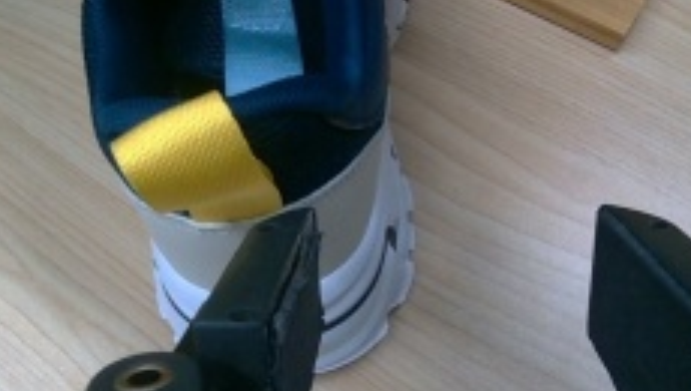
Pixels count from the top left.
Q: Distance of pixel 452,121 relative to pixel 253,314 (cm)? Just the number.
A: 17.3
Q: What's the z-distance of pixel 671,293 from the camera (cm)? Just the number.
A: 7.4
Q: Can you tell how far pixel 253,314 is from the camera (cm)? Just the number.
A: 7.4
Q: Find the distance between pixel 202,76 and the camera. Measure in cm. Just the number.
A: 17.9
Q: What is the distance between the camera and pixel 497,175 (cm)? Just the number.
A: 22.4
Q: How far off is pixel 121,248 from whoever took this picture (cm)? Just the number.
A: 22.5
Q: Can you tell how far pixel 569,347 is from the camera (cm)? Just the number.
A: 19.7
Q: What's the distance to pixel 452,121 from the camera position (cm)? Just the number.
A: 23.5
